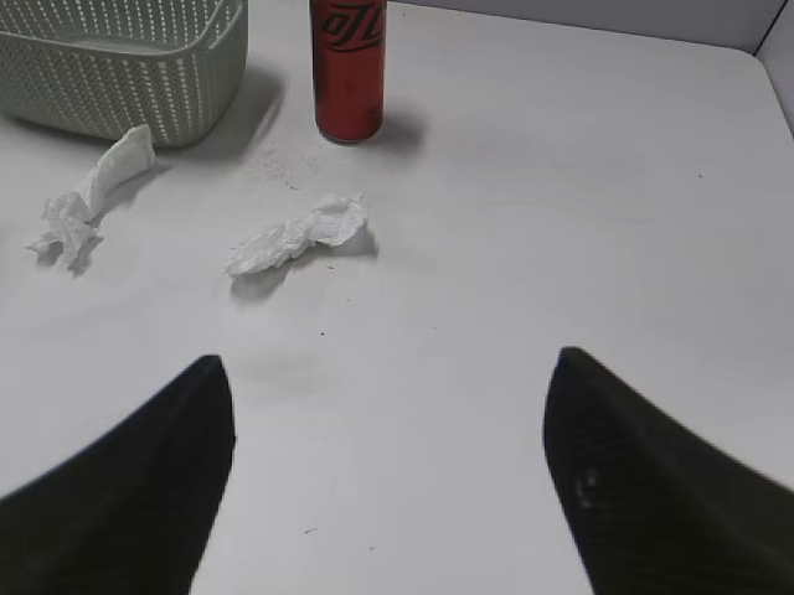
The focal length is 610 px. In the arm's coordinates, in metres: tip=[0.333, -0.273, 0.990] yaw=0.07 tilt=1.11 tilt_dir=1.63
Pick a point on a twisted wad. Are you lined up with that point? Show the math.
Twisted wad: pixel (86, 197)
Spot straight below the gripper: below the image
Error right in the image ≈ -0.210 m
Error up in the image ≈ 0.267 m
Image right, in the arm's axes = (cos(yaw), sin(yaw)) = (cos(0.07), sin(0.07)) = (0.998, 0.070)
Image up, in the arm's axes = (-sin(yaw), cos(yaw)) = (-0.070, 0.998)
Move = error right × image right + error up × image up = -0.210 × (0.998, 0.070) + 0.267 × (-0.070, 0.998) = (-0.228, 0.252) m
Goal = tip + move = (0.333, -0.273) + (-0.228, 0.252) = (0.105, -0.021) m
Length of the move = √((-0.228)² + 0.252²) = 0.340 m
Lined up (within 0.02 m)? 0.340 ≥ 0.02, so no
